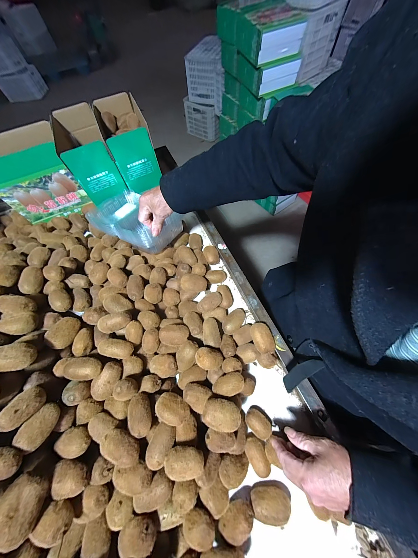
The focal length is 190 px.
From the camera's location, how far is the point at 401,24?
0.140 m

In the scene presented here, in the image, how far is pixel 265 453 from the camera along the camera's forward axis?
368 millimetres

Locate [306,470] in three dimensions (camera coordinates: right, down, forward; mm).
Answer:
(137, 268, 273)

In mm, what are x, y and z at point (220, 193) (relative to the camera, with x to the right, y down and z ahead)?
(24, -179, 409)

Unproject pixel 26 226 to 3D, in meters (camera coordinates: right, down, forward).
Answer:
(-0.665, -0.190, 0.712)

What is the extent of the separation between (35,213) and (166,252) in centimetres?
53.8

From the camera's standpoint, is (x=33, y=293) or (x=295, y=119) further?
(x=33, y=293)

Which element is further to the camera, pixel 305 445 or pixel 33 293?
pixel 33 293

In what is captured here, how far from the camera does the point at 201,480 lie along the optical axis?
313mm

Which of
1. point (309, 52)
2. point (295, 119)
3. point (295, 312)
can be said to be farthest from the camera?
point (309, 52)

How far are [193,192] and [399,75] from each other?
314mm

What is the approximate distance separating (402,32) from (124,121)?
2.589ft

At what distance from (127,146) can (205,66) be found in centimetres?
165.7

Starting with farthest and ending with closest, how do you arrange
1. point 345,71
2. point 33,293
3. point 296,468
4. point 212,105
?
point 212,105 → point 33,293 → point 296,468 → point 345,71

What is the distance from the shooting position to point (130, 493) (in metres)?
0.311

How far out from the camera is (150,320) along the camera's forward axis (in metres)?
0.437

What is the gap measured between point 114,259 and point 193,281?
0.734ft

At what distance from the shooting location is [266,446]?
377 millimetres

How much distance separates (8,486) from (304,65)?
82.57 inches

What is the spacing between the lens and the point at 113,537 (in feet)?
1.047

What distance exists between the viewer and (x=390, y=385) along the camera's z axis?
0.533 feet

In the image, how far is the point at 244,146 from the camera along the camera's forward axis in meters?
0.347

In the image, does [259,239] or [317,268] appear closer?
[317,268]
